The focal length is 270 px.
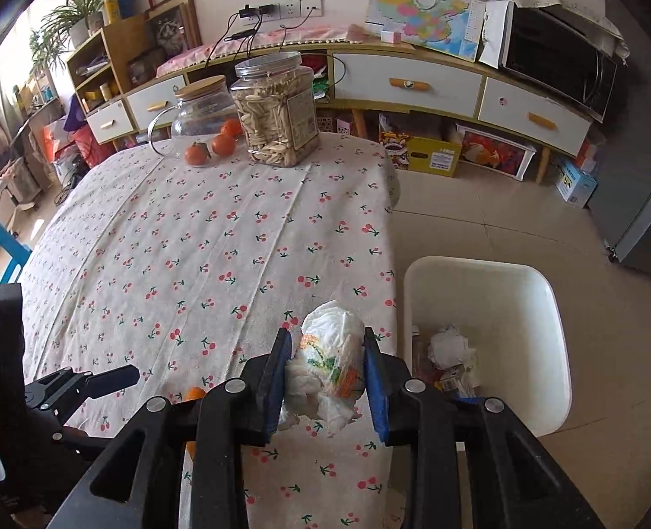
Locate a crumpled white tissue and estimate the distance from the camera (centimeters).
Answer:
(327, 361), 9.8 centimeters

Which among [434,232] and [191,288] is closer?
[191,288]

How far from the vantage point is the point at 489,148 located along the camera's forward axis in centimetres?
79.5

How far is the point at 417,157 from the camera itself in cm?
80.1

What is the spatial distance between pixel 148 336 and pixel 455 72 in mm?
953

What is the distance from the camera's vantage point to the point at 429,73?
61.8 cm

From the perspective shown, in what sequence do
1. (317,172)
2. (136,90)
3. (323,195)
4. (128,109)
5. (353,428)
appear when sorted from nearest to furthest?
(353,428)
(323,195)
(317,172)
(136,90)
(128,109)

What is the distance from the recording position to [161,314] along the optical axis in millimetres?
227

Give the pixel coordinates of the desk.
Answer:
(163, 248)

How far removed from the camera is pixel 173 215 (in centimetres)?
31.3

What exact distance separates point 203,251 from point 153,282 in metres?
0.069

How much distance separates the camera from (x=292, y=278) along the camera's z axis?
242 millimetres

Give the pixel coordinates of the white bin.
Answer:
(560, 335)

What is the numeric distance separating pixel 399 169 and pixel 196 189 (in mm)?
711

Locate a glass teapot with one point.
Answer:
[200,119]

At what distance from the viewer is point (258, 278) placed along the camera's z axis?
0.244 metres

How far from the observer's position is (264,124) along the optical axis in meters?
0.312

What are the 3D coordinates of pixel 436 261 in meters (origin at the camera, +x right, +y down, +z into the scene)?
(0.136, -0.004, 0.307)

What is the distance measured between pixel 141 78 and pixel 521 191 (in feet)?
5.521

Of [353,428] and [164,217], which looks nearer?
[353,428]

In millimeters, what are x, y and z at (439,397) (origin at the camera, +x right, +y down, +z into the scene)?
(35, 41, 69)
